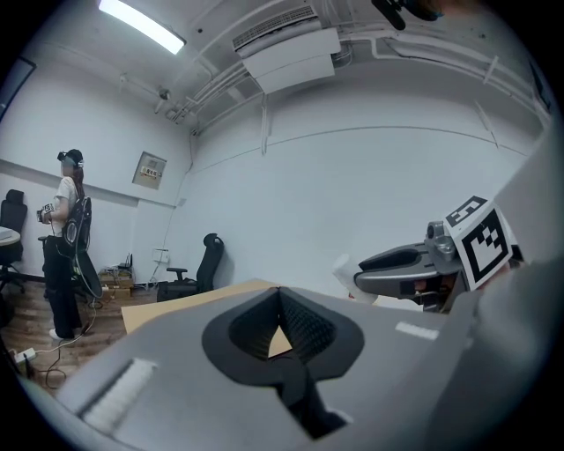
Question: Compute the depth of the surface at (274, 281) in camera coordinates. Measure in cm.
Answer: About 112.6 cm

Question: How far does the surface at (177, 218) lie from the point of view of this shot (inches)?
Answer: About 86.2 in

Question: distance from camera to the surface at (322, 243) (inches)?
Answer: About 39.4 in

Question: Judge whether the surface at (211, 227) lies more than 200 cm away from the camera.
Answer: No

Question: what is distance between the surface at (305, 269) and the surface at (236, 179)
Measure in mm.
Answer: About 1303 mm

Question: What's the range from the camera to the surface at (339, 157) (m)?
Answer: About 1.033 m

